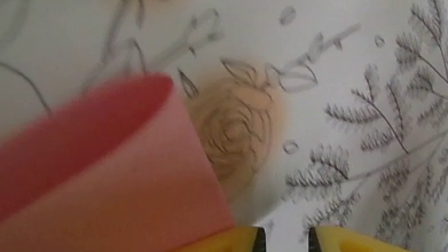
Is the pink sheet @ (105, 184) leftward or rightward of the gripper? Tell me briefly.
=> To line up with the pink sheet @ (105, 184), the gripper must shift left.
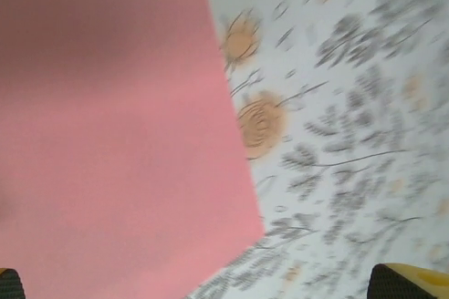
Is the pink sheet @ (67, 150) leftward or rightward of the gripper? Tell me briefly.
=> To line up with the pink sheet @ (67, 150), the gripper must shift left.
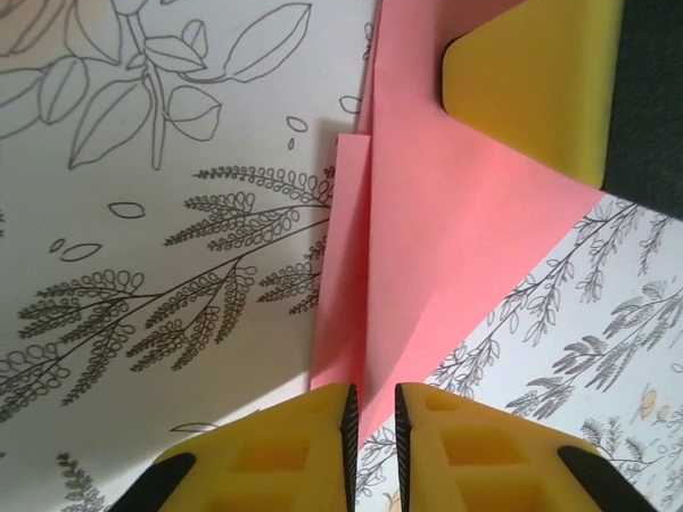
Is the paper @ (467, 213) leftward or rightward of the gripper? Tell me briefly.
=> To line up with the paper @ (467, 213), the gripper must shift right.
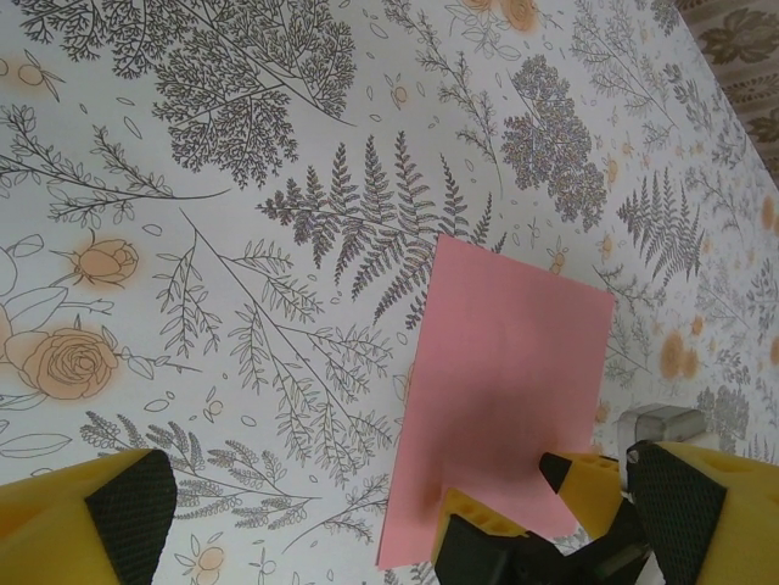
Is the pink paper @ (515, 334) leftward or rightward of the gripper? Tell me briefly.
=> To line up with the pink paper @ (515, 334), the gripper must shift right.
